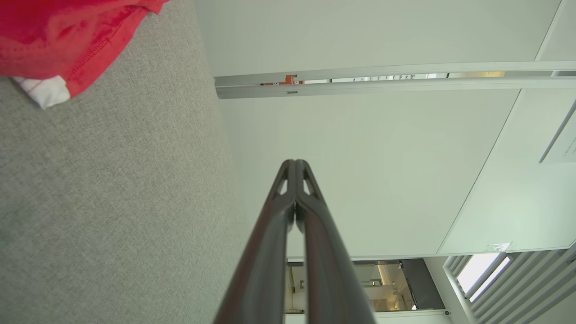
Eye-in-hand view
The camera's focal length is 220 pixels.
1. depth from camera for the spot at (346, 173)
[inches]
35.1
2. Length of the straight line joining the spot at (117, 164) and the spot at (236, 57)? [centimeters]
57.5
